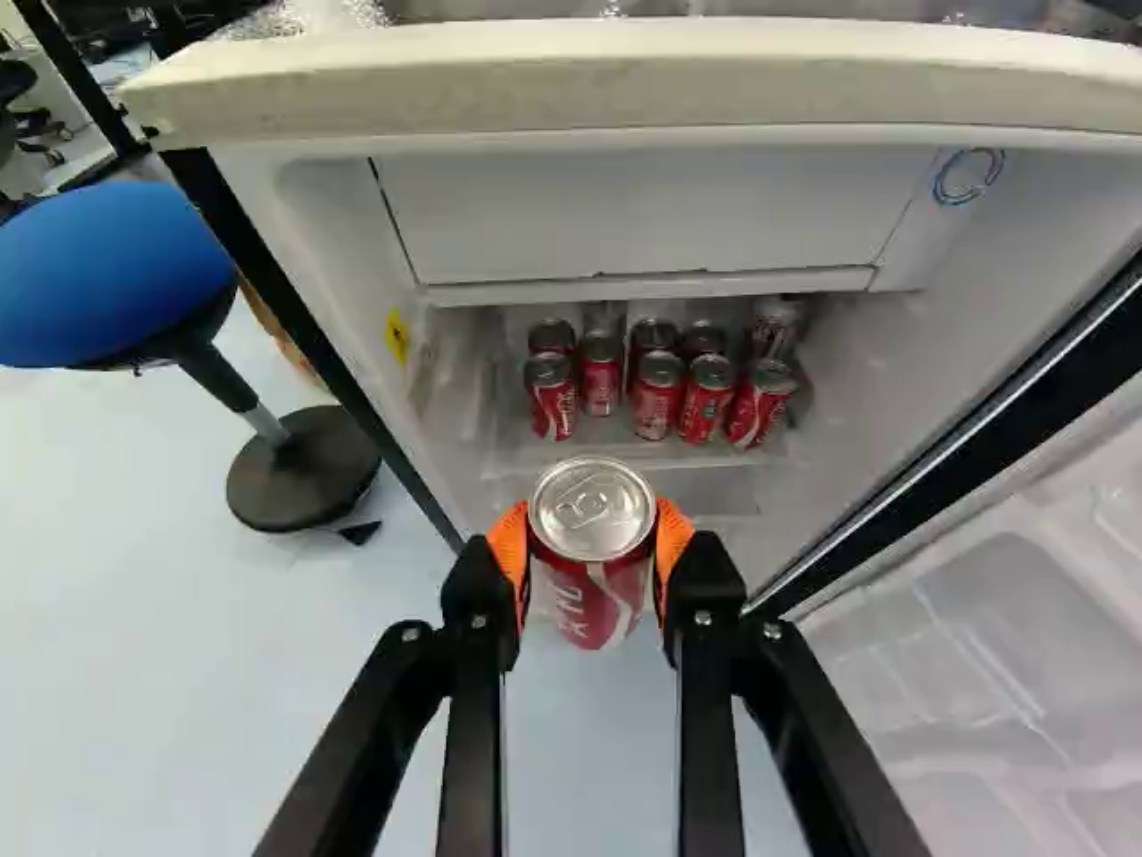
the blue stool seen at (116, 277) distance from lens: 18 inches
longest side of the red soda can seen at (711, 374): 4 inches
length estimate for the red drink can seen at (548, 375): 4 inches
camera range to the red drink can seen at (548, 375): 18 inches
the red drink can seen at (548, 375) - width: 2 inches
